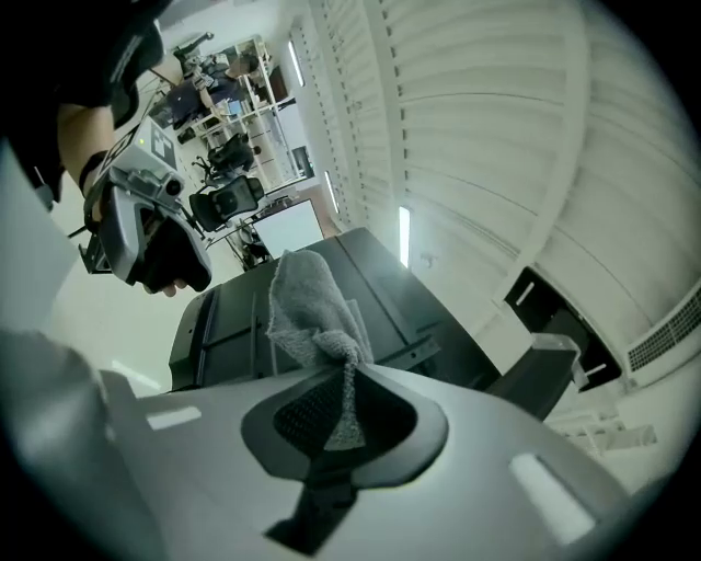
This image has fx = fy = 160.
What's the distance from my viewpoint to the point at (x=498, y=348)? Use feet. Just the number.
4.5
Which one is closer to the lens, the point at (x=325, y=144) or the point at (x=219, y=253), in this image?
point at (x=219, y=253)
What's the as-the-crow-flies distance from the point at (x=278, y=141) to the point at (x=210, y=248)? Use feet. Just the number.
10.8
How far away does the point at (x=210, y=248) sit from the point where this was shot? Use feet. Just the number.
6.9
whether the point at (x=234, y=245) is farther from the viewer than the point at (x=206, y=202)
yep
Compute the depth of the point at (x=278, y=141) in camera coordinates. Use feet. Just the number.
10.9
